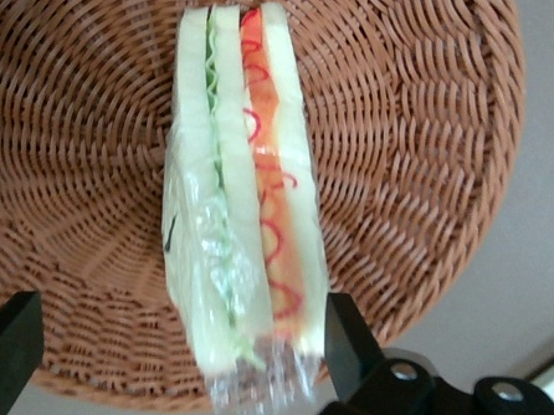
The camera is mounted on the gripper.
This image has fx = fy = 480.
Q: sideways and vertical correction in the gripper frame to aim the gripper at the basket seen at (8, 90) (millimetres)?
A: The gripper should go 91 mm left and 67 mm up.
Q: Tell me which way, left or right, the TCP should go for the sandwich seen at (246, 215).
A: The answer is right.
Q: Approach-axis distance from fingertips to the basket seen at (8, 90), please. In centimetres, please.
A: Estimated 8.1 cm.
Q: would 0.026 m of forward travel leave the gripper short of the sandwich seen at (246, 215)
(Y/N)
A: N
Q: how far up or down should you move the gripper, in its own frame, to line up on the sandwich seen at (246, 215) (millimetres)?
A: Shift 26 mm up.
